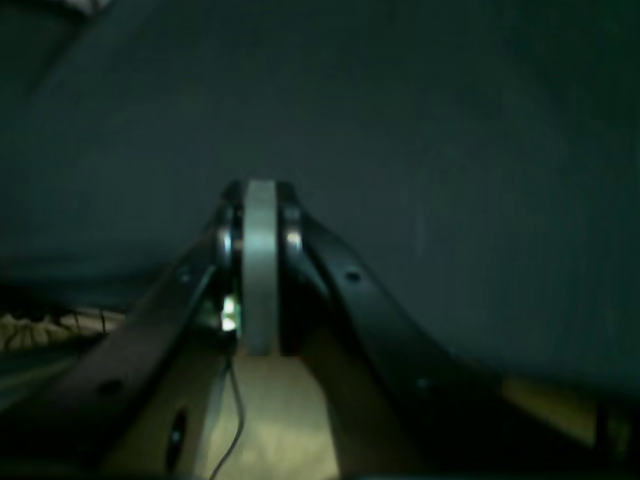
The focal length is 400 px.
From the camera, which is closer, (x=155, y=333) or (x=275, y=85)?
(x=155, y=333)

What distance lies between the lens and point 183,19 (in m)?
0.23

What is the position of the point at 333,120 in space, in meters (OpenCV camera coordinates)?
(0.007, -0.068, 0.232)

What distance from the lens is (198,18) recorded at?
0.755 ft

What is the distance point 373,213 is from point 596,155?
0.13 meters

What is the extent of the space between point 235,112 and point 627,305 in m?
0.24

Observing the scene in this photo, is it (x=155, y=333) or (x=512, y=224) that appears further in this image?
(x=512, y=224)

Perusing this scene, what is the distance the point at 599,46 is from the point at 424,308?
185 millimetres

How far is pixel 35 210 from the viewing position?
207 mm

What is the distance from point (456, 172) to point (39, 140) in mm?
237

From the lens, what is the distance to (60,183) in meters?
0.21

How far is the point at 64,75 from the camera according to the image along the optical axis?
0.22m

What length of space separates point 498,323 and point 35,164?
27.0 centimetres

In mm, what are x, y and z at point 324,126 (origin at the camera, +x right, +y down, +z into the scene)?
(2, -64, 231)

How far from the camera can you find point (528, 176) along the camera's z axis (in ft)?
0.79

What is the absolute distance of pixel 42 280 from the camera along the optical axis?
7.97 inches

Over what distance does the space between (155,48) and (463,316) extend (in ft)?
0.75

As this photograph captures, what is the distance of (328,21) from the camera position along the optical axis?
23.8 cm

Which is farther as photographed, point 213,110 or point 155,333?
point 213,110

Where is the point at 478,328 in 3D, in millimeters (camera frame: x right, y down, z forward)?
(83, 47, 227)

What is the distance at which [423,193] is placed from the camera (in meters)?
0.23
